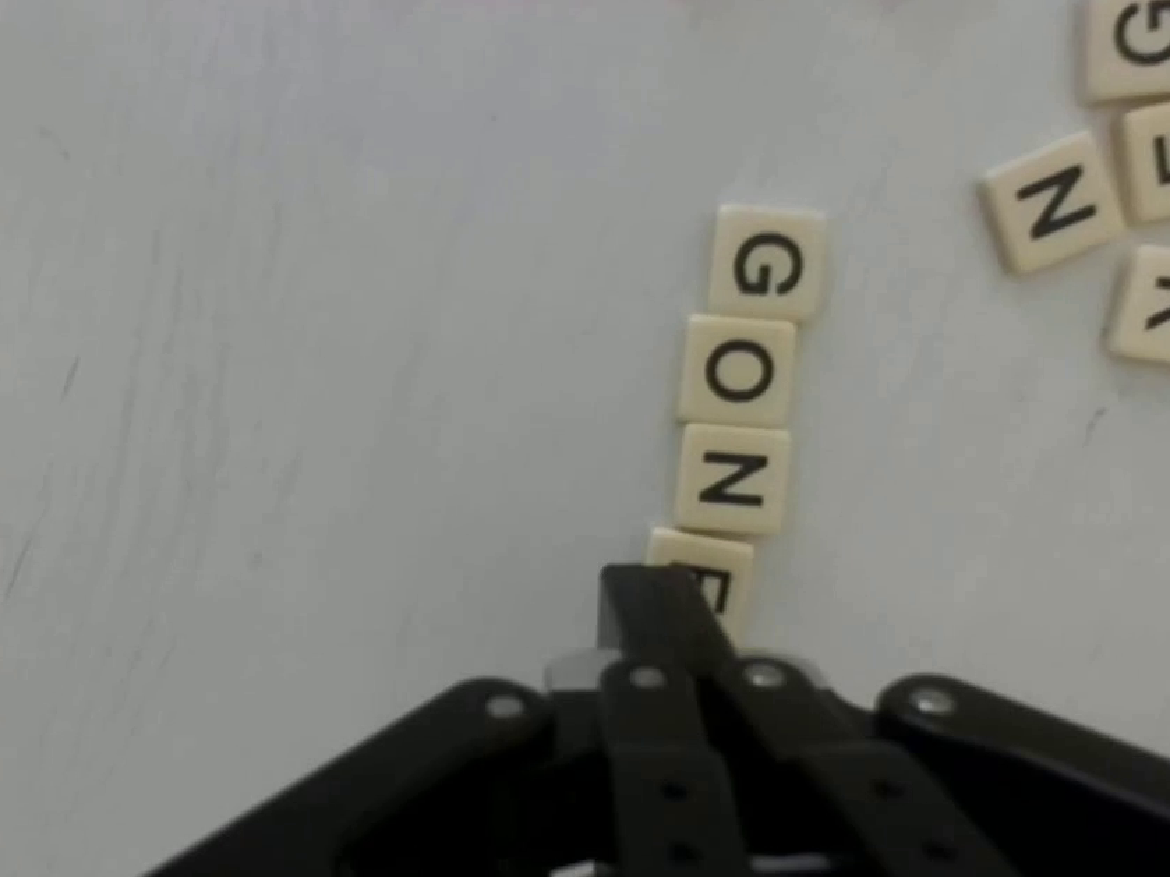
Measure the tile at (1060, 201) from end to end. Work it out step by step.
Actual size ≈ 2.0 cm
Opposite edges: (994, 229), (1110, 180)
Apparent size = √((1110 - 994)² + (229 - 180)²) = 126 px
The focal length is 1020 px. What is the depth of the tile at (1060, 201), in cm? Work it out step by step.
Distance = focal length · actual size / apparent size = 1020 · 2.0 / 126 = 16.2 cm
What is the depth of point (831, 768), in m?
0.101
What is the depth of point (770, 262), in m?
0.178
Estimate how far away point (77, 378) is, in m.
0.185
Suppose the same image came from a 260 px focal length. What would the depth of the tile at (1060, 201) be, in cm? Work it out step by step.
Distance = focal length · actual size / apparent size = 260 · 2.0 / 126 = 4.1 cm
